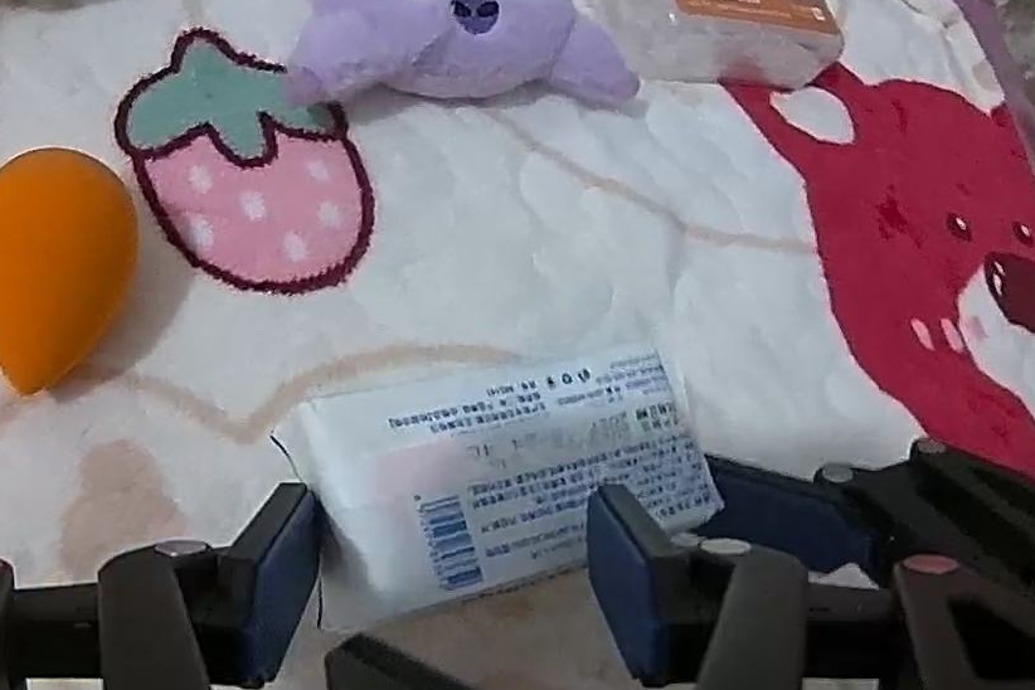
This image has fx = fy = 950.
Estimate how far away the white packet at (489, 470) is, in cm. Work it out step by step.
Physical size ≈ 3.8 cm
Endpoints: (462, 370), (522, 585)
Size in the image = sqrt((522 - 462)^2 + (585 - 370)^2) = 223 px
Depth = focal length * physical size / size in the image = 950 * 3.8 / 223 = 16.2 cm
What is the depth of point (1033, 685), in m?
0.062
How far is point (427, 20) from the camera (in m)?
0.247
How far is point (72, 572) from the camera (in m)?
0.179
